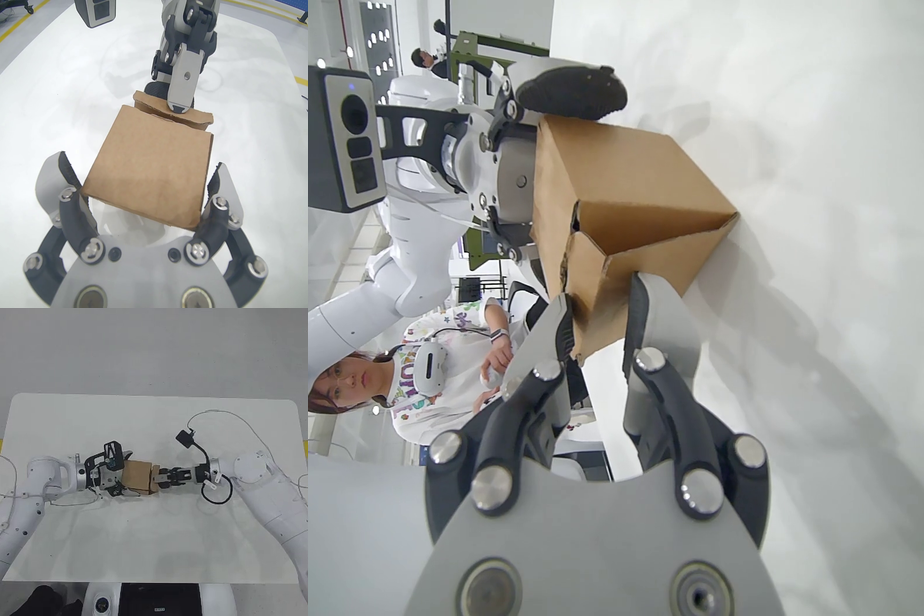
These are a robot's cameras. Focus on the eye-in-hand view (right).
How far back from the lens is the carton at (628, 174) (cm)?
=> 11.9 centimetres
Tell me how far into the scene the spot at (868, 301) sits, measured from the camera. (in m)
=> 0.084 metres
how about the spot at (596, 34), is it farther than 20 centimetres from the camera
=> yes
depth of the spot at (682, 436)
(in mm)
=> 68 millimetres
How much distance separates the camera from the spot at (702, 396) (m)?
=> 0.168 metres
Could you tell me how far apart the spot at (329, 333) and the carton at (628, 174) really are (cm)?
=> 52.7 centimetres
